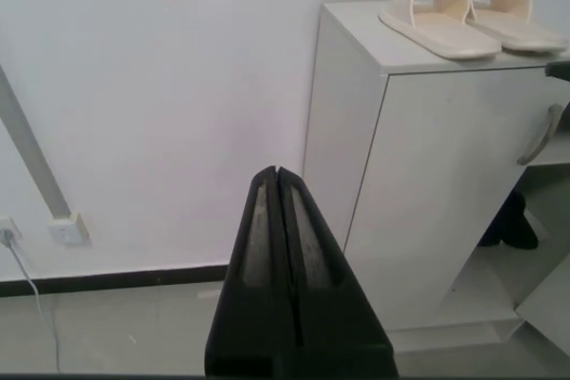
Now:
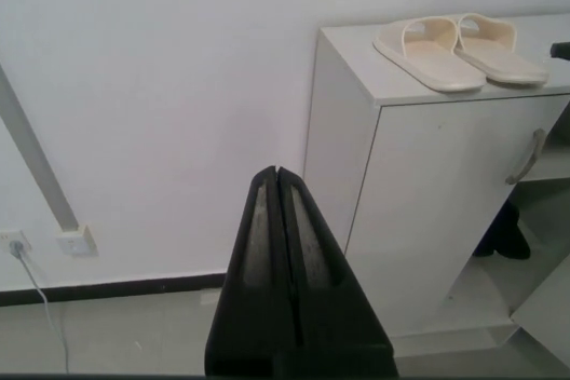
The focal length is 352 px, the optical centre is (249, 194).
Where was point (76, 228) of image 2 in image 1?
[68, 215]
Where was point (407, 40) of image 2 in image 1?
[415, 11]
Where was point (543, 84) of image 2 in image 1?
[561, 53]
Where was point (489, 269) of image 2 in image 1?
[494, 260]
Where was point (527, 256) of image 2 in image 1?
[534, 246]
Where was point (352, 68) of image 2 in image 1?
[357, 38]
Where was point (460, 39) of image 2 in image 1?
[472, 8]
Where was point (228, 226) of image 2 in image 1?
[226, 215]
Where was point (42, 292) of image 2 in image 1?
[33, 283]
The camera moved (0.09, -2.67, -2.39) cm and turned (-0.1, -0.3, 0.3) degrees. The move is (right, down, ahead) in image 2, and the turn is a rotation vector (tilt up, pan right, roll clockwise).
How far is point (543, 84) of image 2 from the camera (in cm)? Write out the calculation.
In image 1: (561, 53)
Lens distortion: too large to triangulate
Depth by eye: about 38.0 cm
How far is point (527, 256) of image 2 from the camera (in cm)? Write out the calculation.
In image 1: (534, 246)
Lens distortion: too large to triangulate
Depth by eye: about 65.1 cm
